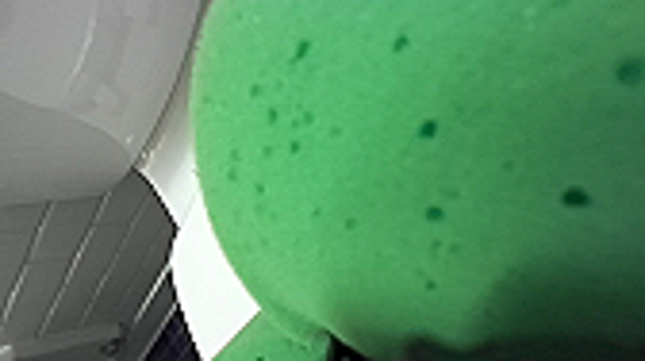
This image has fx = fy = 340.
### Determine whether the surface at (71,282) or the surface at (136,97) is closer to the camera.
surface at (136,97)

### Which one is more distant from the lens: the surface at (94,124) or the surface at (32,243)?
surface at (32,243)

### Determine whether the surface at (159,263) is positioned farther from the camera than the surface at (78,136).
Yes.

